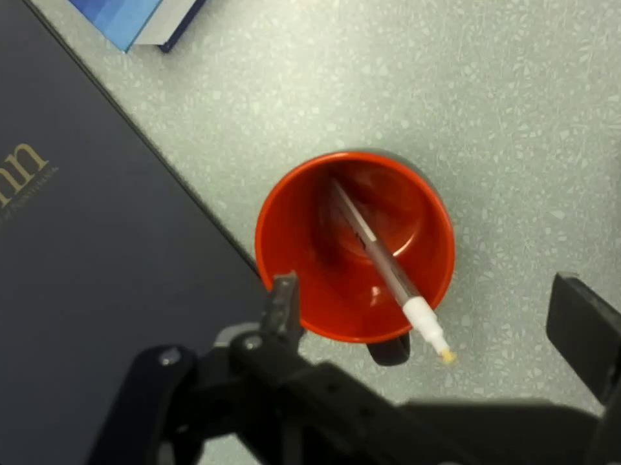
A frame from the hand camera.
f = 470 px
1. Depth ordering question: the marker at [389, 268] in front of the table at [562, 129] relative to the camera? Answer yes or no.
yes
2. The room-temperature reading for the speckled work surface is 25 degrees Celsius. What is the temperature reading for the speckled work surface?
The temperature reading for the speckled work surface is 25 degrees Celsius.
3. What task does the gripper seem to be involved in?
It seems to be putting a pen-like object into a container or taking it out.
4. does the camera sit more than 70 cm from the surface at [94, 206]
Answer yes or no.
no
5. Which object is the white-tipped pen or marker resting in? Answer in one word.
Mug
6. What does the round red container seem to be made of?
Glazed ceramic
